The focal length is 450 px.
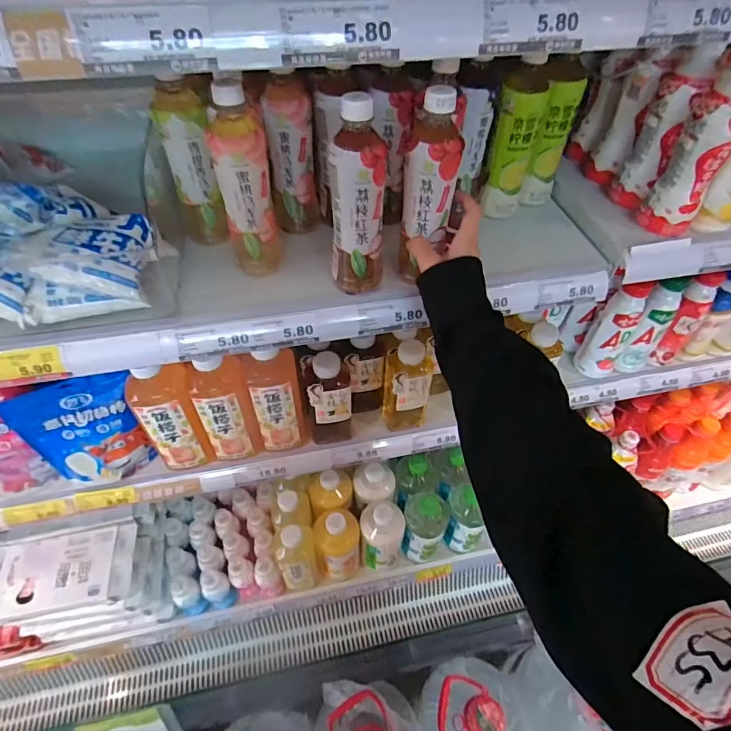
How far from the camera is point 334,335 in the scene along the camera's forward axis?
57.1 centimetres

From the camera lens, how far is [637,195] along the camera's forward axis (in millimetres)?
637

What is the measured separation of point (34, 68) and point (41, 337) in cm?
28.8

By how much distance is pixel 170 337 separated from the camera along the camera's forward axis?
0.53 meters

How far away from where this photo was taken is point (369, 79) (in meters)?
0.55

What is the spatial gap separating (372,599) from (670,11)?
3.689 feet

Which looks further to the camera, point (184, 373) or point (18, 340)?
point (184, 373)

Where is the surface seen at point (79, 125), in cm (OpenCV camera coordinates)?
(-48.9, -41.1, 77.7)

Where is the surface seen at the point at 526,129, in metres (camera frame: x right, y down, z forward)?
(0.207, -0.303, 0.584)

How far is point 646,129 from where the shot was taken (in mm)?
602

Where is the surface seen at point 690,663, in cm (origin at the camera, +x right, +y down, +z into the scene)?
(16.7, 15.3, 23.3)

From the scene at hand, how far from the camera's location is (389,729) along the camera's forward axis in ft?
2.87

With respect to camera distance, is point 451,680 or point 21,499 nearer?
point 21,499

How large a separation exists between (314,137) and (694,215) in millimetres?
509

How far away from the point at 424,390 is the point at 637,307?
0.37 m

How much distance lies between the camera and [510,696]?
3.167 feet

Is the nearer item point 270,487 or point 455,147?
point 455,147

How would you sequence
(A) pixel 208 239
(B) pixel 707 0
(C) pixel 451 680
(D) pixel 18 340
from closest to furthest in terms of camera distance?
(B) pixel 707 0, (D) pixel 18 340, (A) pixel 208 239, (C) pixel 451 680

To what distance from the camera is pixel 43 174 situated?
0.71 metres

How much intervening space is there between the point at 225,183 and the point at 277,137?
10.6cm

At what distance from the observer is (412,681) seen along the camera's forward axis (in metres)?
1.07

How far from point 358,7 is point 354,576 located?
40.54 inches

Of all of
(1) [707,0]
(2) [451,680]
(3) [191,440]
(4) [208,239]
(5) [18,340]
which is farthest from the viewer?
(2) [451,680]
